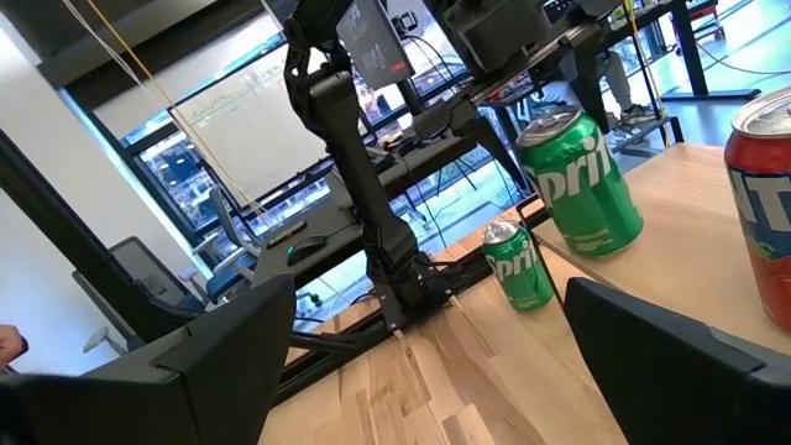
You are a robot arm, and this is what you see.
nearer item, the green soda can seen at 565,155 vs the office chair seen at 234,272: the green soda can
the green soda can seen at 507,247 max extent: 13 cm
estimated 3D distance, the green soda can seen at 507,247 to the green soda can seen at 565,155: 22 cm
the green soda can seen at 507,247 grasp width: 6 cm
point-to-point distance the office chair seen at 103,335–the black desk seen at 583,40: 313 cm
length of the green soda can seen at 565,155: 13 cm
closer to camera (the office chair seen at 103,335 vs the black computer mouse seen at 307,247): the black computer mouse
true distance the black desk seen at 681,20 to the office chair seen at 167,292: 398 cm
